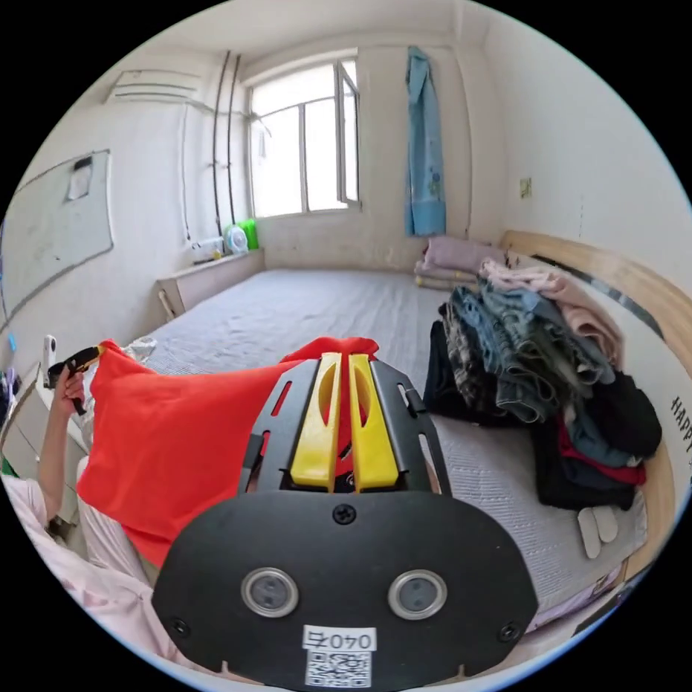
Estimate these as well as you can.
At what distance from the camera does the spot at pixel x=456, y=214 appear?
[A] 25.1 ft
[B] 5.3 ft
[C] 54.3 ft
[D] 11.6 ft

B

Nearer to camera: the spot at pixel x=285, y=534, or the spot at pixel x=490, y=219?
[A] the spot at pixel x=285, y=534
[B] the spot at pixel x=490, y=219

A

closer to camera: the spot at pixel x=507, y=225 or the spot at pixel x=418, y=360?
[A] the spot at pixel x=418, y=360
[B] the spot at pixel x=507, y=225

A

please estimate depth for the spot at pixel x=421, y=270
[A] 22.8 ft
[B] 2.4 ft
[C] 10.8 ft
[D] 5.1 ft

D

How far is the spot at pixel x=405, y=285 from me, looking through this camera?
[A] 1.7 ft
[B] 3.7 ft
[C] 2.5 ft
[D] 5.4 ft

D

